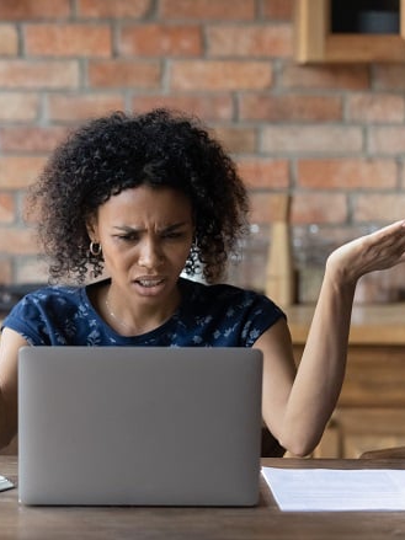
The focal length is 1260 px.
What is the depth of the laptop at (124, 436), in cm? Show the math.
Edges: (18, 425), (261, 427)
True size ≈ 30.7 cm
Apparent size = √((261 − 18)² + (427 − 425)²) = 243 px
Depth = focal length × true size / apparent size = 1260 × 30.7 / 243 = 159.2 cm
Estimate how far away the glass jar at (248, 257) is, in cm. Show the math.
Edges: (251, 223), (245, 287)
True size ≈ 18.0 cm
Apparent size = √((251 − 245)² + (287 − 223)²) = 64 px
Depth = focal length × true size / apparent size = 1260 × 18.0 / 64 = 354.4 cm
